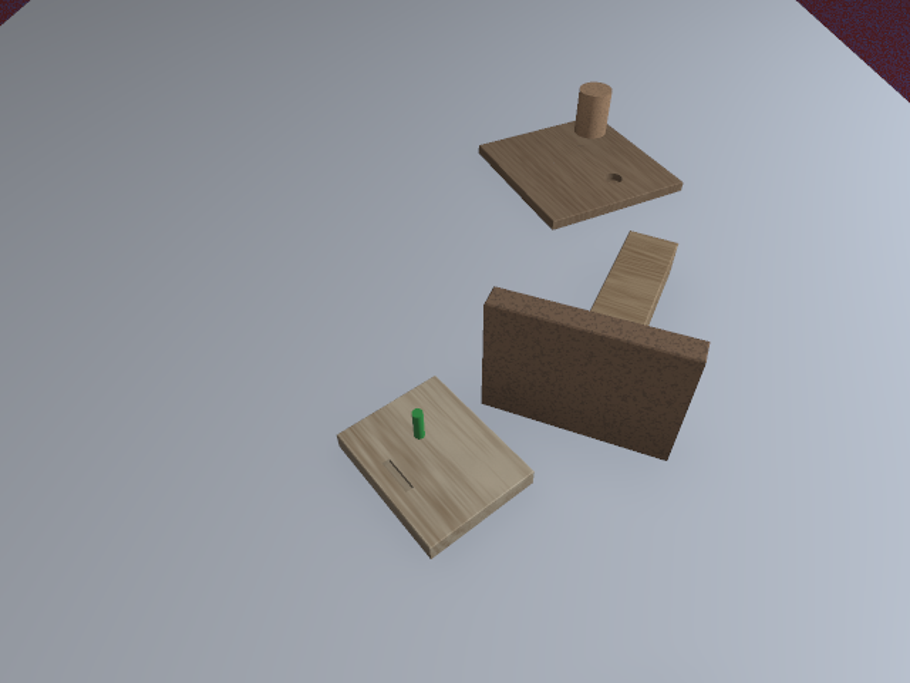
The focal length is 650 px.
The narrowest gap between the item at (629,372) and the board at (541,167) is 0.166 meters.
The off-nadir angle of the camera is 44 degrees.
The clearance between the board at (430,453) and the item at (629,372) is 0.013 meters.
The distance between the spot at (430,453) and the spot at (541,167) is 0.303 meters.
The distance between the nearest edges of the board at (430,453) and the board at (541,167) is 0.180 meters.
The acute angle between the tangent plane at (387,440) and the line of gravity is 90 degrees.
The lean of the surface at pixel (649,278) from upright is 90 degrees.
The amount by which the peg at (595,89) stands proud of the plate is 0.039 meters.
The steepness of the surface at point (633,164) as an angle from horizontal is 0 degrees.
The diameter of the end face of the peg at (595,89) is 0.028 meters.
